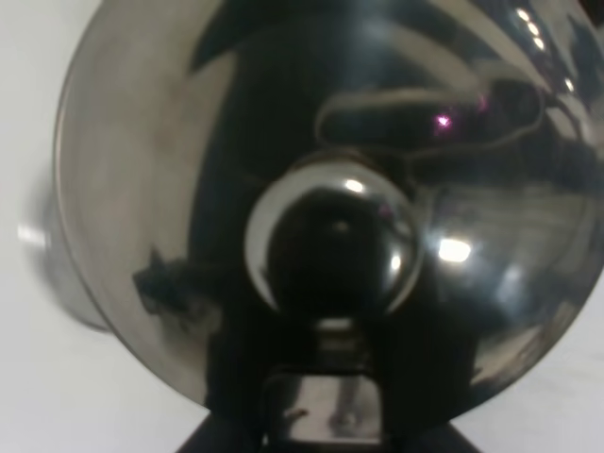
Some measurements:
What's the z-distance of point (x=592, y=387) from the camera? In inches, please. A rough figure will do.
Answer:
9 inches
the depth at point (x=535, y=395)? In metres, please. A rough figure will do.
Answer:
0.25 metres
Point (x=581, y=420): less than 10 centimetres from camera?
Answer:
No
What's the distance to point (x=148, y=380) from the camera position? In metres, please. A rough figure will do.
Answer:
0.35 metres
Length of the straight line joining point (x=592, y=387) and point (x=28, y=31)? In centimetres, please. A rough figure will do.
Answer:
32 centimetres
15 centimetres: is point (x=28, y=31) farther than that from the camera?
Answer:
Yes
